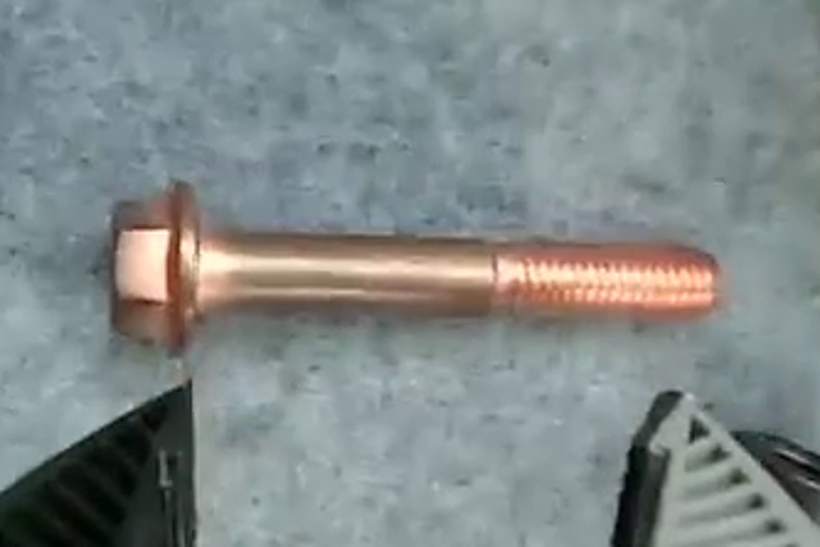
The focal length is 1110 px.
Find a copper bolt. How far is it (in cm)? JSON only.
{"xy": [183, 272], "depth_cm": 12.7}
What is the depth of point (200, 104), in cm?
13.4
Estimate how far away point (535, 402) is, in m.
0.146
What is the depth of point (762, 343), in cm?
14.6
